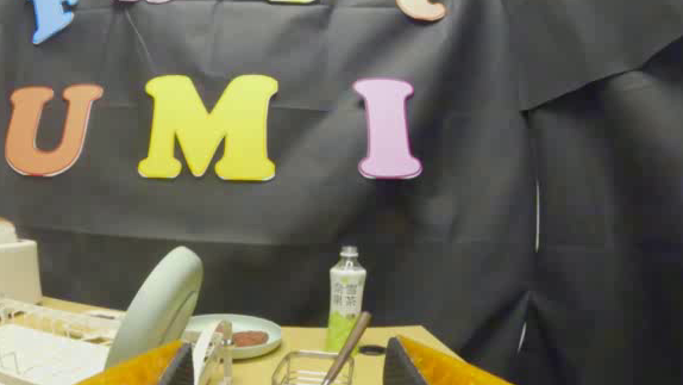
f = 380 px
> Measure the point at 102,207 to the green bottle at 345,300, straight line. (in cm)
66.2 cm.
> Distance of the point at 44,310 from the lens, in cm?
42.8 cm.
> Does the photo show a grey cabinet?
No.
